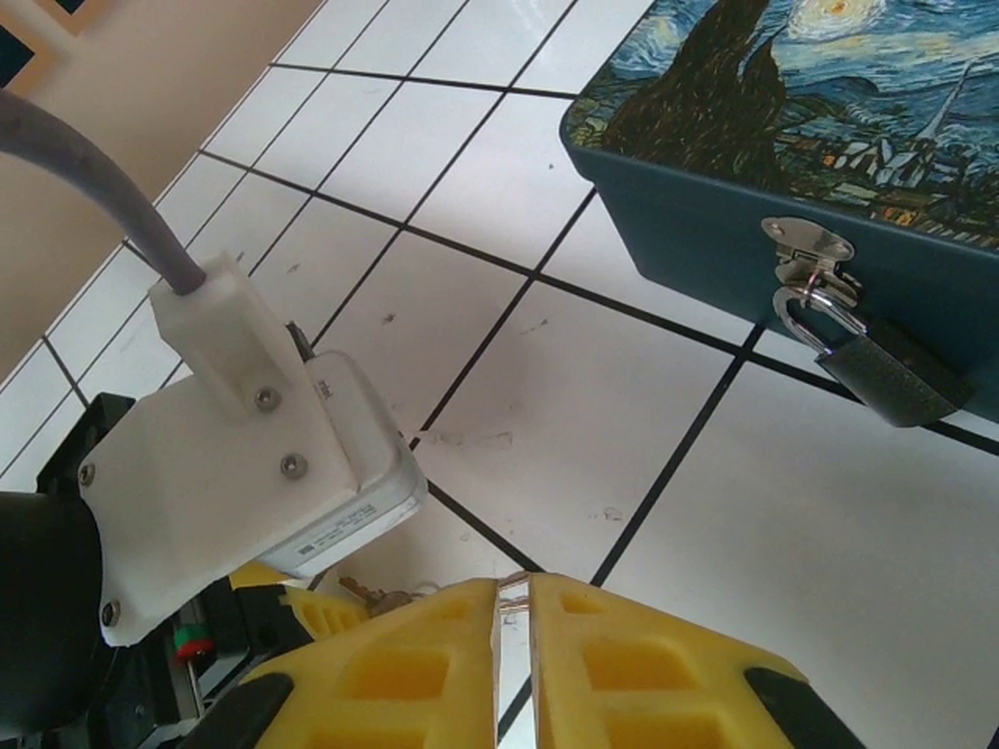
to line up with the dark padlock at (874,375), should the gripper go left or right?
Right.
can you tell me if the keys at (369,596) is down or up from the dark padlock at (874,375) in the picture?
Down.
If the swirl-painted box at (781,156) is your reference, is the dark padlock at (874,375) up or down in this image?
Down.
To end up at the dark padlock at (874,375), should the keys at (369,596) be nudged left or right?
Right.
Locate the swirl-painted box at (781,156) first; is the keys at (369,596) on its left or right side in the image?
Left.
